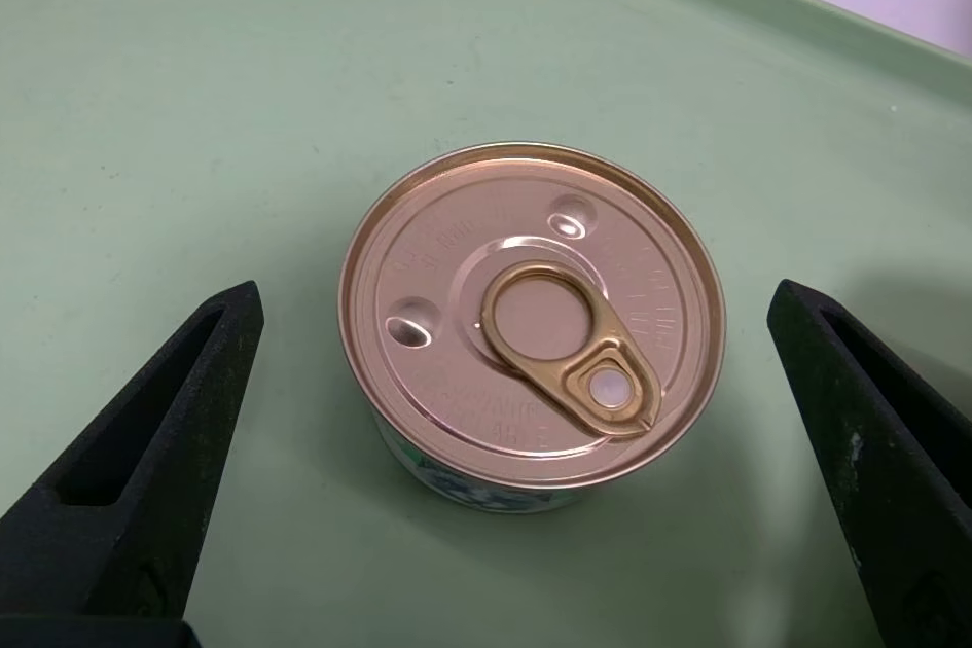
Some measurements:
> Not the length, the width: how wide is the small tin can at pixel (535, 299)? (in cm)
6.6 cm
> what is distance of the small tin can at pixel (535, 299) to the camera
(in cm)
11.8 cm
> How long does the gold pull-tab lid at pixel (599, 382) measure from end to end? (in cm)
3.5 cm
